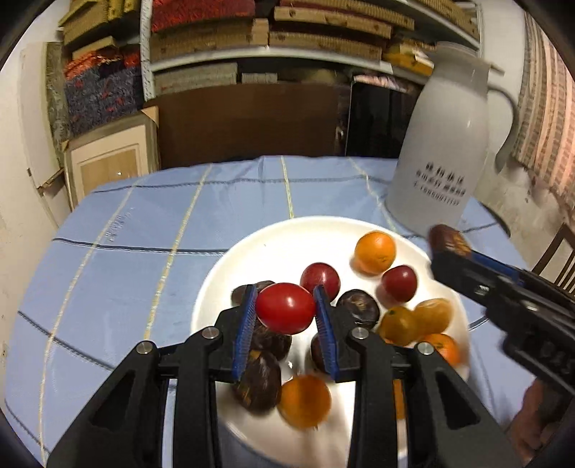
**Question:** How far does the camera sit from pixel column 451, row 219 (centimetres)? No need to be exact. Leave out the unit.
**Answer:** 26

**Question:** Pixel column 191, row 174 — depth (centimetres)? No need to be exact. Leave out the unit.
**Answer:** 41

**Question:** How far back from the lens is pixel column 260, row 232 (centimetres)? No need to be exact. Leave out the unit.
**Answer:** 24

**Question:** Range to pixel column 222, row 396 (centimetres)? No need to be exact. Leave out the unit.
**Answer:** 12

